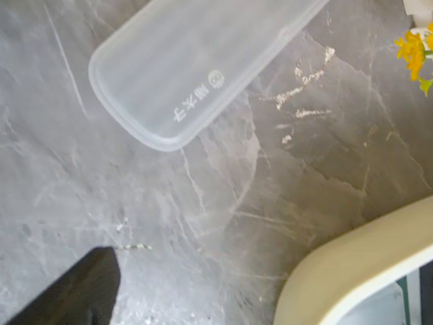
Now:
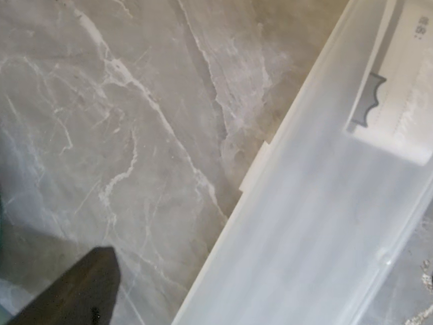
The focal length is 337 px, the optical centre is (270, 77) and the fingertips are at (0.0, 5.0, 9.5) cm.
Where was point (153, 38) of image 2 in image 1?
out of view
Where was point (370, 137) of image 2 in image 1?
out of view
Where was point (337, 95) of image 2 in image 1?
out of view
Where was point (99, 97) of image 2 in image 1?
out of view
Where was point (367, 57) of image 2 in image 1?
out of view
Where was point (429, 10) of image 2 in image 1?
out of view
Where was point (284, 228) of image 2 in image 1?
[214, 6]
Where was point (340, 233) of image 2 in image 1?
[252, 21]
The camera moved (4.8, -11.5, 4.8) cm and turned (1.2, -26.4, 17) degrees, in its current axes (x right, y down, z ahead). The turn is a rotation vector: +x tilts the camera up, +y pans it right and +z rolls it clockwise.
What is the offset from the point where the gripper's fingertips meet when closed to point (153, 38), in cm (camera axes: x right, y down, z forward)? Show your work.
In image 1: out of view, so can't triangulate
Depth ≈ 18.6 cm
Right of the camera ≈ -6.4 cm
Down from the camera ≈ -2.0 cm
Offset = (right, down, depth) - fingertips = (-6.4, -2.0, 18.6) - (0.0, 5.0, 9.5) = (-6.4, -7.0, 9.1) cm
If I closed now, would that point be between the fingertips? no
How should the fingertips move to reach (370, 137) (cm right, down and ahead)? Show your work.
In image 1: out of view, so can't triangulate
Depth ≈ 15.8 cm
Right of the camera ≈ 4.7 cm
Down from the camera ≈ 2.6 cm
Offset = (right, down, depth) - fingertips = (4.7, 2.6, 15.8) - (0.0, 5.0, 9.5) = (4.7, -2.4, 6.3) cm
If I closed now, would that point be between the fingertips? no
